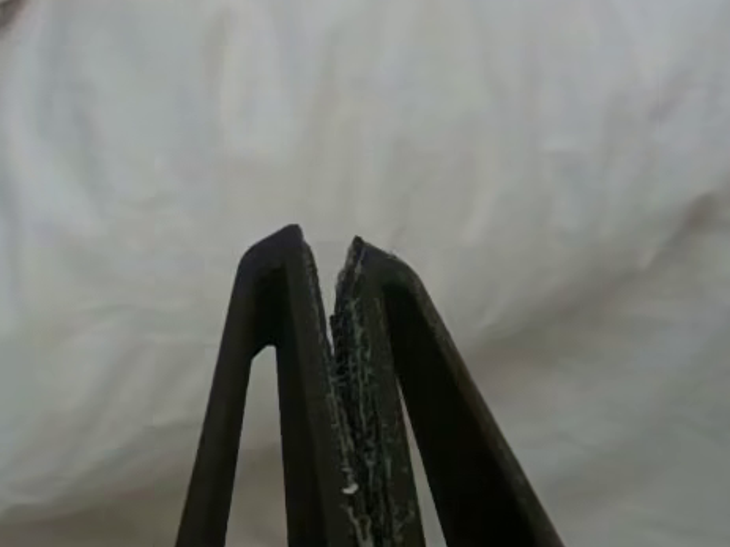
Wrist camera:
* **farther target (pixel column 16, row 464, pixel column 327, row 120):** Pixel column 327, row 120.
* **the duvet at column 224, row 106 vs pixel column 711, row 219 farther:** Pixel column 711, row 219.
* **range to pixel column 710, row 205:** 439 mm.
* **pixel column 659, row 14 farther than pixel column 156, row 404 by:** 105 mm.
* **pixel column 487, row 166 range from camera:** 404 mm.
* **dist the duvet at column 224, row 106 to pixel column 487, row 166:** 111 mm.
